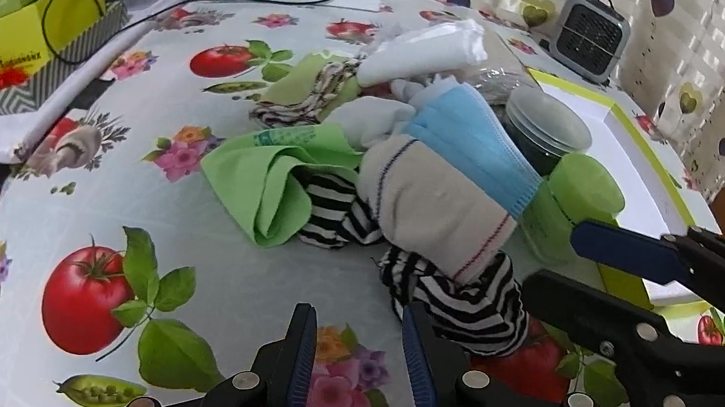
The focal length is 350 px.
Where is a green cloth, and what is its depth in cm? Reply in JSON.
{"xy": [250, 171], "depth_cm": 18.2}
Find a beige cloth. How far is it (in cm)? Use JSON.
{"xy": [429, 209], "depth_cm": 15.7}
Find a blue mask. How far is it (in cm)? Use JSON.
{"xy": [457, 124], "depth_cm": 19.3}
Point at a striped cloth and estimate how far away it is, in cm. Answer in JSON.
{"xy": [482, 314], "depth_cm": 15.3}
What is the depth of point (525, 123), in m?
0.208
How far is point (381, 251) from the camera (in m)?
0.199
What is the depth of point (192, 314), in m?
0.159
